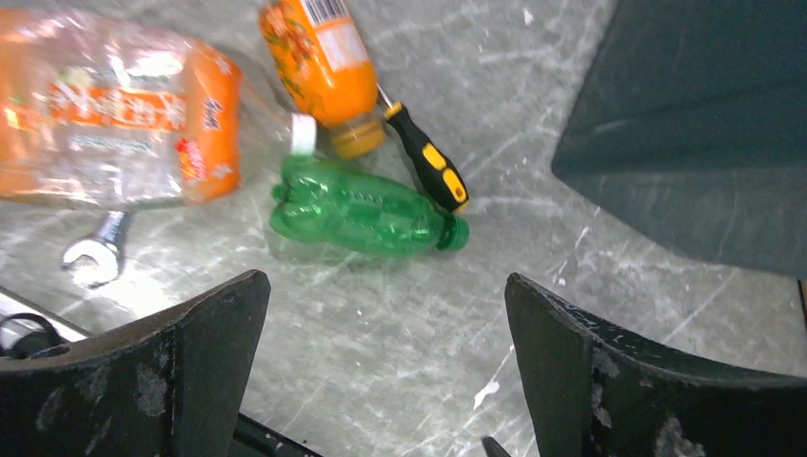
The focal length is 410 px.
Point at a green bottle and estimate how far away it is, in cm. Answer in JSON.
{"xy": [348, 208], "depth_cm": 29.2}
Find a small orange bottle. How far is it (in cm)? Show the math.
Position in the image: (326, 70)
Endpoints: (287, 91), (368, 57)
Span in the image = √((368 − 287)² + (91 − 57)²) = 88 px
Actual span ≈ 6.3 cm
Depth = focal length × actual span ÷ span in the image = 410 × 6.3 ÷ 88 = 29.4 cm
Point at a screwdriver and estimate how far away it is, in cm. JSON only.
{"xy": [438, 175], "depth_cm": 33.7}
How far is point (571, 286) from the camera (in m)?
0.42
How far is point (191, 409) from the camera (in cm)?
9.7
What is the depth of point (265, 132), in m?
0.32
